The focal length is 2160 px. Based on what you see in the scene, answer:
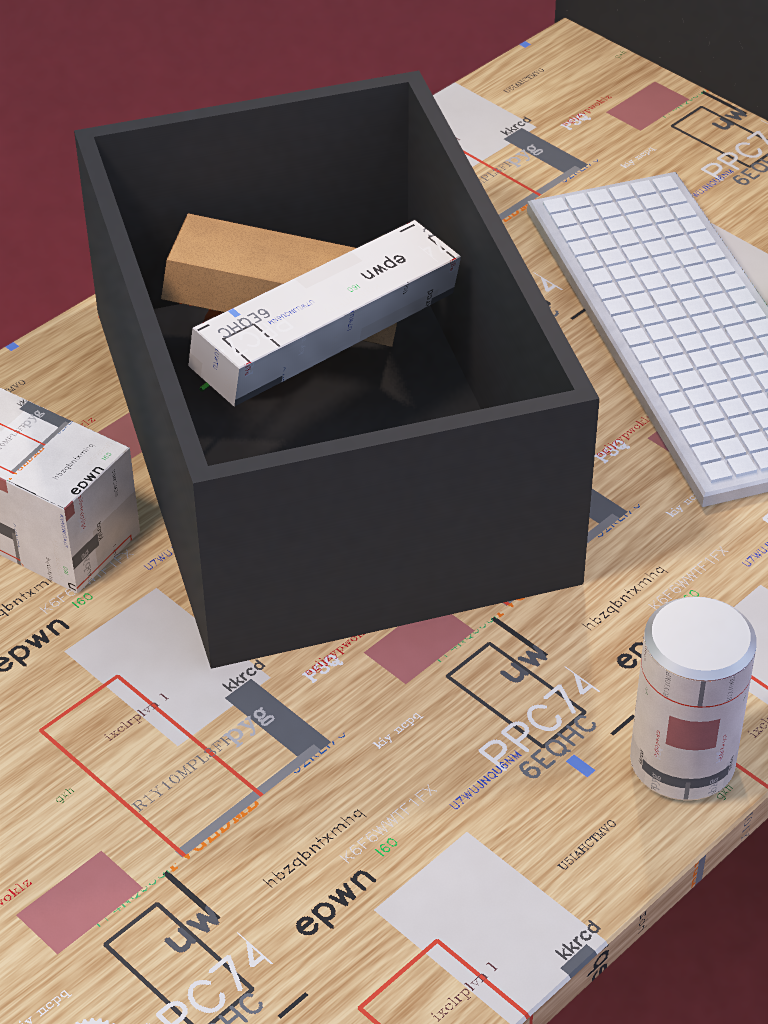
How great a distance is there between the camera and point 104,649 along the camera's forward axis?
142.9 cm

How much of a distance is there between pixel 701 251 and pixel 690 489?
0.252 m

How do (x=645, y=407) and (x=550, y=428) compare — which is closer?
(x=550, y=428)

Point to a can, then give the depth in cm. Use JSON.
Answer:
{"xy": [691, 697], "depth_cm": 126.4}

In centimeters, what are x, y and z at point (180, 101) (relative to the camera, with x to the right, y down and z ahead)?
(-29.6, -59.7, 313.9)

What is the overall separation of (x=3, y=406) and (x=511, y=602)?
0.371m

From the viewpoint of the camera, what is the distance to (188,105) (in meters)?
3.131

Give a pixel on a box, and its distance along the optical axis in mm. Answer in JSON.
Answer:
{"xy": [322, 312], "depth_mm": 1452}

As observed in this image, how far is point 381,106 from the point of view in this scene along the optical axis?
63.11 inches

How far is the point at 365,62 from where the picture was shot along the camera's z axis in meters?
3.207

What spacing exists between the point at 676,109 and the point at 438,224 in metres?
0.366

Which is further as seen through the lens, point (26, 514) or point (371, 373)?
point (371, 373)

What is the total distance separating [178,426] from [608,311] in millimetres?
445

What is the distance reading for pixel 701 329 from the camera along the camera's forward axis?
5.346 feet

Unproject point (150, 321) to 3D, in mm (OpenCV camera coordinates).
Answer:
(-152, -124, 1403)

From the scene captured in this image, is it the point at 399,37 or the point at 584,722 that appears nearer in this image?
the point at 584,722

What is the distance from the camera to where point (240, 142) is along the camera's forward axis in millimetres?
1588

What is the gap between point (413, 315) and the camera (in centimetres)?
166.5

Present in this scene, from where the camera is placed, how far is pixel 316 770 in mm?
1357
